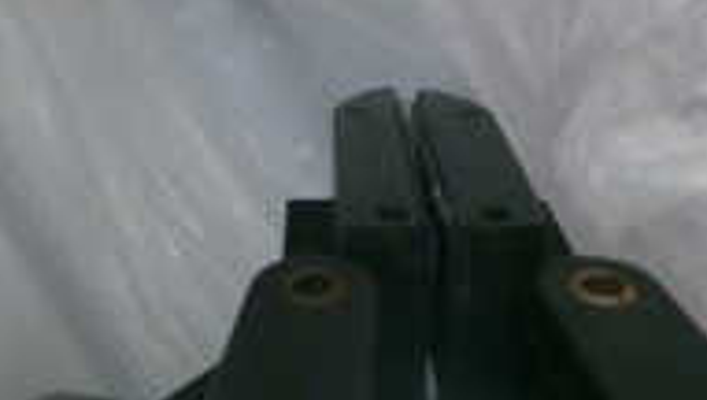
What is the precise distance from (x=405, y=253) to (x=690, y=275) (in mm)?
77

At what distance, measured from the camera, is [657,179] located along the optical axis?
147 mm

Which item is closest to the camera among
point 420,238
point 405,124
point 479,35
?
point 420,238

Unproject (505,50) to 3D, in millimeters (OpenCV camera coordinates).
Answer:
(30, -30, 159)

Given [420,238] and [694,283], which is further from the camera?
[694,283]

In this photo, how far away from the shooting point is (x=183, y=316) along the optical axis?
0.422 feet

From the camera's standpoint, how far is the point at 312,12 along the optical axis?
163 mm

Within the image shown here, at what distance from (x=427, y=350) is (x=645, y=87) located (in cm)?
9.5

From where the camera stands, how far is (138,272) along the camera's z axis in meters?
0.133

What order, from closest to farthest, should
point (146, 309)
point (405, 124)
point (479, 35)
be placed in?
point (405, 124) → point (146, 309) → point (479, 35)

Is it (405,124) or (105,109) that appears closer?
(405,124)

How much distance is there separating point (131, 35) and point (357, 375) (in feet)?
0.383

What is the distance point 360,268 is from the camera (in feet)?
0.243

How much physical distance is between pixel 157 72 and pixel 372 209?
89 millimetres

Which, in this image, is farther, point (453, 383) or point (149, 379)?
point (149, 379)

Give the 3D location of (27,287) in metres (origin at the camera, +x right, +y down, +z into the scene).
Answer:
(-0.057, 0.015, 0.141)

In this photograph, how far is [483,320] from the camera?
0.263 feet

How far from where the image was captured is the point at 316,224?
8.8 centimetres

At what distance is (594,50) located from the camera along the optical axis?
0.159 metres

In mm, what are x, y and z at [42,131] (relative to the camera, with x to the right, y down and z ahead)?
(-57, -13, 145)

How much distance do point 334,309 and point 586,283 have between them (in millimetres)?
23

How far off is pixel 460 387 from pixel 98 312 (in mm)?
69

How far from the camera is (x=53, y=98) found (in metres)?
0.149
